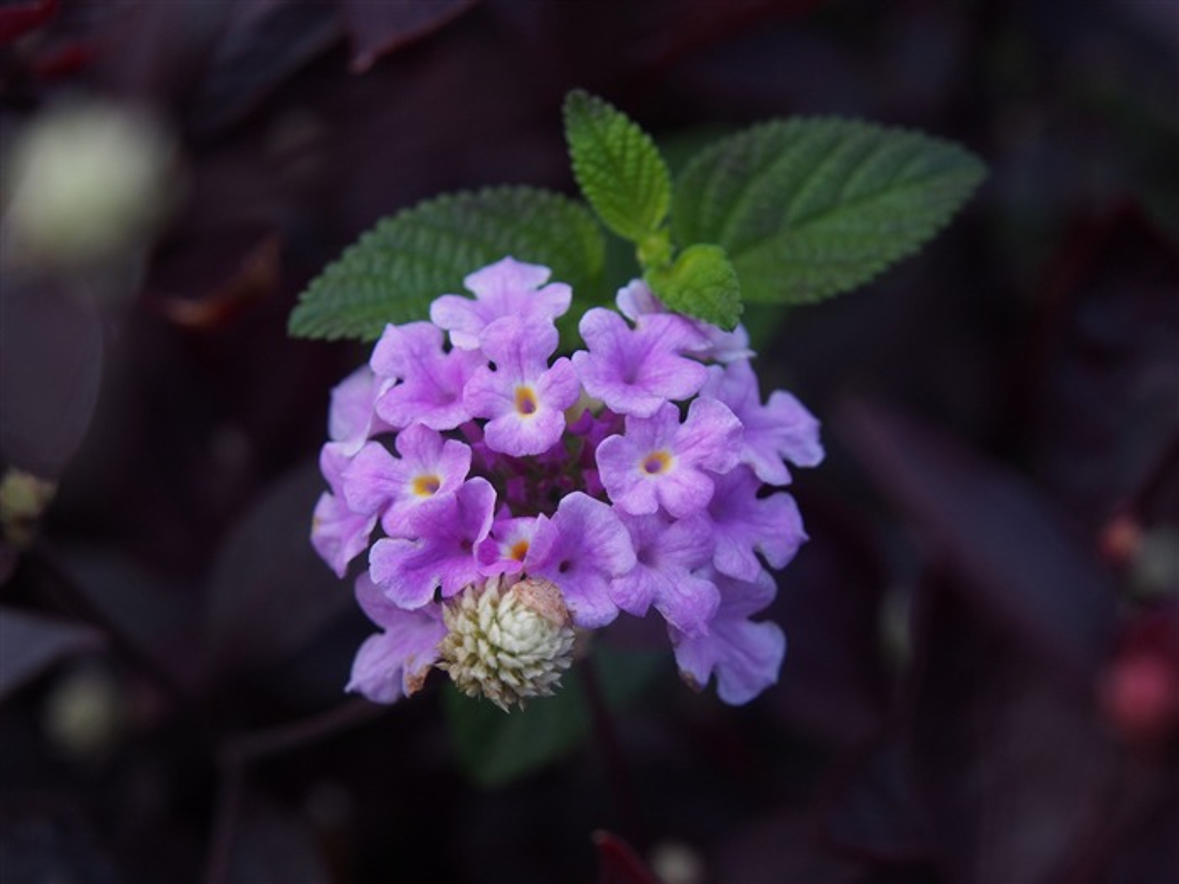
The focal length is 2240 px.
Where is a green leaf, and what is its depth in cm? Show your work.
Pixel: (448, 258)
Edges: (297, 305), (590, 214)
Size in the image = sqrt((590 - 297)^2 + (305 - 214)^2) = 307 px
Actual size: about 2.2 cm
Distance from the camera = focal length * actual size / size in the image = 2240 * 2.2 / 307 = 16.1 cm
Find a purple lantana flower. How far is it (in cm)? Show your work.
Pixel: (560, 490)
Edges: (322, 495), (817, 460)
Size in the image = sqrt((817 - 322)^2 + (495 - 460)^2) = 496 px
Actual size: about 3.3 cm
Distance from the camera = focal length * actual size / size in the image = 2240 * 3.3 / 496 = 14.9 cm
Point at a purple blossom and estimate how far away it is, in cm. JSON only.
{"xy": [669, 458], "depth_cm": 14.8}
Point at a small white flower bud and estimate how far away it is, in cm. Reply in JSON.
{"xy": [507, 640], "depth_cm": 14.1}
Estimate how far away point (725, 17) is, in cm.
18.8
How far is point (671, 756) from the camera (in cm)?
22.0
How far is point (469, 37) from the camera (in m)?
0.209
